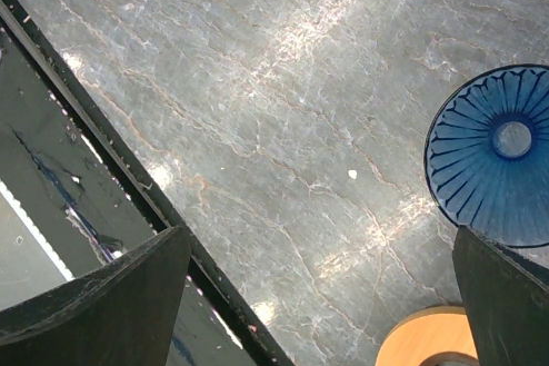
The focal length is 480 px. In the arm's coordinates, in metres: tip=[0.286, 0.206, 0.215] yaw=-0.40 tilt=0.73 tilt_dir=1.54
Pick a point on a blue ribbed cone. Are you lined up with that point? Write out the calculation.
Blue ribbed cone: at (526, 154)
Going straight down, the gripper lands at: (410, 149)
Offset right in the picture ≈ 0.076 m
Offset up in the picture ≈ 0.001 m
Picture right, in the arm's axes = (cos(yaw), sin(yaw)) = (cos(-0.40), sin(-0.40)) = (0.921, -0.389)
Picture up, in the arm's axes = (-sin(yaw), cos(yaw)) = (0.389, 0.921)
Move = offset right × picture right + offset up × picture up = 0.076 × (0.921, -0.389) + 0.001 × (0.389, 0.921) = (0.070, -0.029) m
Goal = tip + move = (0.286, 0.206) + (0.070, -0.029) = (0.356, 0.177) m
Length of the move = √(0.070² + (-0.029)²) = 0.076 m
Lined up (within 0.02 m)? 0.076 ≥ 0.02, so no
